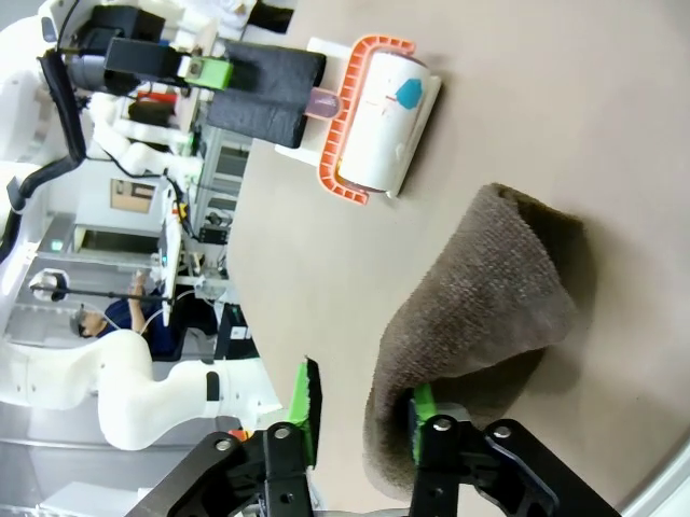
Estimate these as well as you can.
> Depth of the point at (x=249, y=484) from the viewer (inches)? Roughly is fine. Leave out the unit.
4
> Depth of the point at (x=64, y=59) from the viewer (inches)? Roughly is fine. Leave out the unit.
11
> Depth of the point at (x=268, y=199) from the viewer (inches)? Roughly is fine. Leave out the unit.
24
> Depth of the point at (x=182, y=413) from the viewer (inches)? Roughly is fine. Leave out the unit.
24
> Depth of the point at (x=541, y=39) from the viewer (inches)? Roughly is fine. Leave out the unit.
8
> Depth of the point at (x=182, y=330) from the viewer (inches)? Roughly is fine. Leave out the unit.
96
